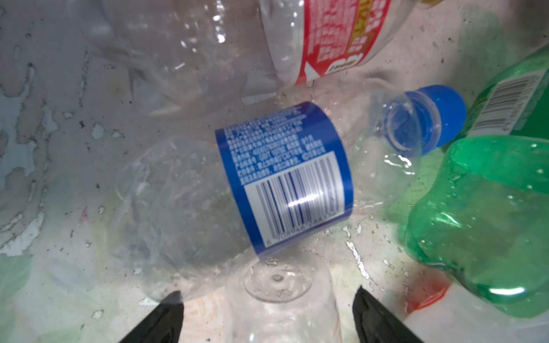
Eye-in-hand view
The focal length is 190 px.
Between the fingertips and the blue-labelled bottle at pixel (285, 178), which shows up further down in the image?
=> the fingertips
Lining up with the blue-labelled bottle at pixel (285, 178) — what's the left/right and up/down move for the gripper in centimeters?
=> right by 0.7 and up by 6.1
